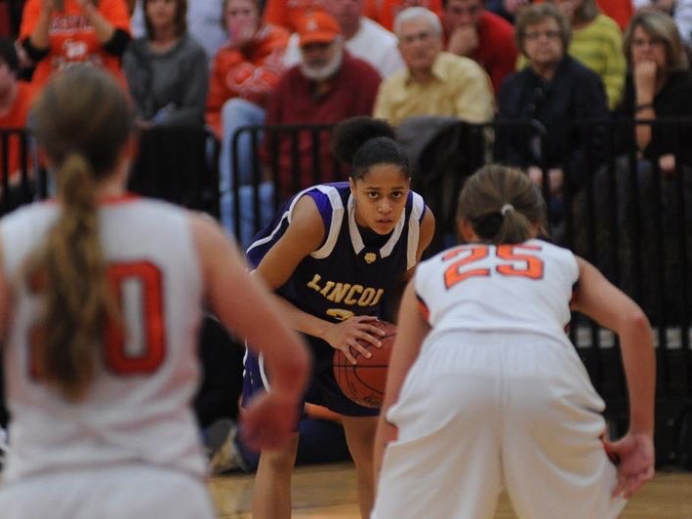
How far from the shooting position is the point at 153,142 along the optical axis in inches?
733

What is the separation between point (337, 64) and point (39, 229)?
12.9 m

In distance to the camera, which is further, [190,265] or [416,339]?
[416,339]

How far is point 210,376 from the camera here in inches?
721

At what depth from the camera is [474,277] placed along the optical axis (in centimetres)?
839

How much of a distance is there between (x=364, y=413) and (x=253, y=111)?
746 centimetres

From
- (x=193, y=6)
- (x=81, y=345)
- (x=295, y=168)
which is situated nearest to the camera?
(x=81, y=345)

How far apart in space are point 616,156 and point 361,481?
562cm

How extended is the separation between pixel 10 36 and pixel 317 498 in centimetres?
818

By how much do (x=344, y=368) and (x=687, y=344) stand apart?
5968 millimetres

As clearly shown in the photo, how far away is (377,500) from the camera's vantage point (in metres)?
8.55

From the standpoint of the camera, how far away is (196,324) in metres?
6.26

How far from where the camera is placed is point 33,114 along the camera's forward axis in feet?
20.6

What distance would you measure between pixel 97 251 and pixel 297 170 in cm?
1231

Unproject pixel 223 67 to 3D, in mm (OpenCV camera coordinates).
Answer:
(-793, -1237, 20434)

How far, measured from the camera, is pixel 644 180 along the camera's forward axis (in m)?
17.6

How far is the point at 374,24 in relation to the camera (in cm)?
2031

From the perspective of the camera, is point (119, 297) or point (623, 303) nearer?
point (119, 297)

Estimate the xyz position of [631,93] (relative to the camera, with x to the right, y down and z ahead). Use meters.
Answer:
(1.69, -0.98, 18.71)

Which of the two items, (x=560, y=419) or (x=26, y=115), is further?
(x=26, y=115)

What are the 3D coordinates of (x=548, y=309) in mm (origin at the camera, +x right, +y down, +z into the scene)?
(535, 133, 8401)

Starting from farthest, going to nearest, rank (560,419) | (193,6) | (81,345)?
(193,6), (560,419), (81,345)

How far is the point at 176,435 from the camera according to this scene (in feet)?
20.0
